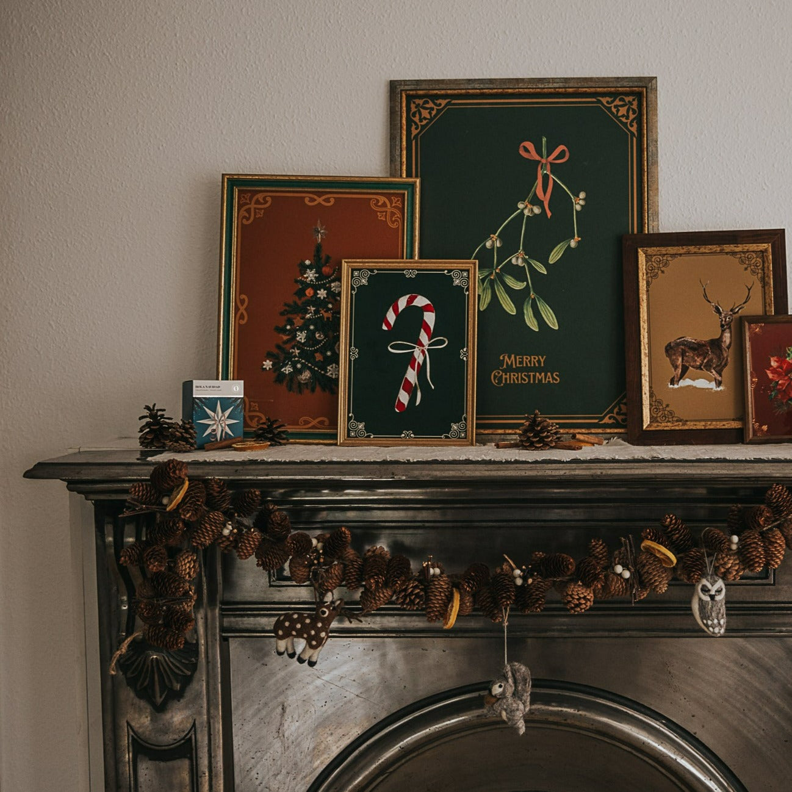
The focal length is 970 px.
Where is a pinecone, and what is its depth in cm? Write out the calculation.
Location: (438, 597)
Endpoints: (434, 621), (442, 574)
Size in pixels = √((442 - 434)² + (621 - 574)²) = 48 px
Actual size ≈ 5.3 cm
Depth = focal length × actual size / size in pixels = 970 × 5.3 / 48 = 107.1 cm
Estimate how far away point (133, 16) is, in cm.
125.7
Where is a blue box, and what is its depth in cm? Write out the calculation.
Location: (214, 409)
Endpoints: (196, 379), (231, 438)
Size in pixels = √((231 - 196)² + (438 - 379)²) = 69 px
Actual size ≈ 8.2 cm
Depth = focal length × actual size / size in pixels = 970 × 8.2 / 69 = 115.3 cm
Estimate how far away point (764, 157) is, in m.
1.24
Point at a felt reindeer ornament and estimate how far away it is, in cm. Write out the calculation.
Location: (306, 630)
Endpoints: (277, 653), (343, 603)
Size in pixels = √((343 - 277)² + (653 - 603)²) = 83 px
Actual size ≈ 9.3 cm
Depth = focal length × actual size / size in pixels = 970 × 9.3 / 83 = 108.7 cm
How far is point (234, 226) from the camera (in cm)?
123.5
